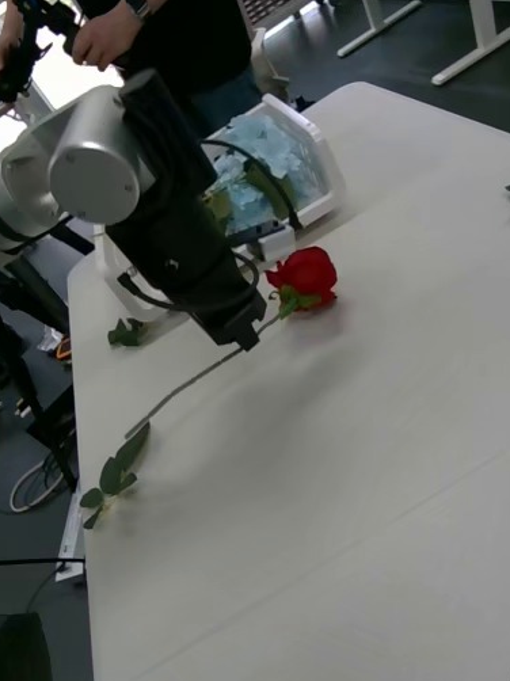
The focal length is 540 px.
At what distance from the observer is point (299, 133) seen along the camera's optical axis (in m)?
0.795

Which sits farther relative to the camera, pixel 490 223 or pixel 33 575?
pixel 33 575

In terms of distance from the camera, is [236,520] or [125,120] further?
[236,520]

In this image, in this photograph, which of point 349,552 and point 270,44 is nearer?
point 349,552

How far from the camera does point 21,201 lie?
0.487 meters

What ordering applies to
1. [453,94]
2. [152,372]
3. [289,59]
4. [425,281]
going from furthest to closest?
[289,59]
[453,94]
[152,372]
[425,281]

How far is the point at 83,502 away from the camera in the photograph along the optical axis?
0.624m

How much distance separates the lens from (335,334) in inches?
24.63

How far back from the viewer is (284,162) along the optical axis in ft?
2.571

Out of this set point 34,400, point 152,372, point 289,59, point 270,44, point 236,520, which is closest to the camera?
point 236,520

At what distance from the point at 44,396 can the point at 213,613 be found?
69.99 inches

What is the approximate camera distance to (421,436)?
480 mm

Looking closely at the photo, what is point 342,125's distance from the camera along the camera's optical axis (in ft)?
3.277

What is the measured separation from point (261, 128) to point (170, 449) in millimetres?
492

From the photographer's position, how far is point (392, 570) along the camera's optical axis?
41.0cm

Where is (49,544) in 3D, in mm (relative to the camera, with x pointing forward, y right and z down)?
(1721, -670, 667)

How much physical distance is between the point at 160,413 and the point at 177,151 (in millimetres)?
354

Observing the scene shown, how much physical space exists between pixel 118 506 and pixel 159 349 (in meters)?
0.252

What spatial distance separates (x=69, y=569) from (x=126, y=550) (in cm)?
121.9

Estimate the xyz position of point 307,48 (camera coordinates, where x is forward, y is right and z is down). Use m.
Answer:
(3.896, 0.377, -2.100)

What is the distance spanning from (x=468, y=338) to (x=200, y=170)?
30.6cm

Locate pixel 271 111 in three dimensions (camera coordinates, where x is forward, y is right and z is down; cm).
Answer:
(88.5, 2.8, -37.3)

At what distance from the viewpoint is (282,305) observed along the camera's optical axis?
2.150 feet
